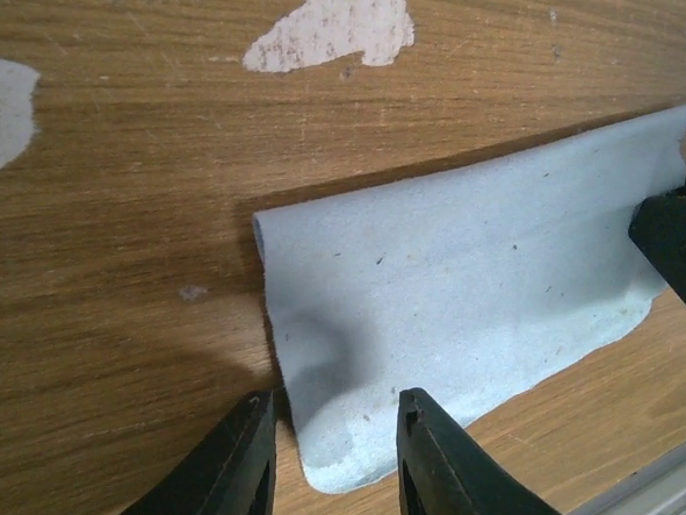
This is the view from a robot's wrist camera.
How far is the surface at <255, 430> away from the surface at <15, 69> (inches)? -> That's roughly 2.5 in.
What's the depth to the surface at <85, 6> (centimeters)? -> Somewhere near 6.2 cm.
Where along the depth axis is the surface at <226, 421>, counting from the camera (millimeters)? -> Close to 76 mm.
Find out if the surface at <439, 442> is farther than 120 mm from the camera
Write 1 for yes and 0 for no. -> 0
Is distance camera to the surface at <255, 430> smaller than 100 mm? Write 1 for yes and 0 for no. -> 1
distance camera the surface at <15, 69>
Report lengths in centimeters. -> Around 6.0 cm.
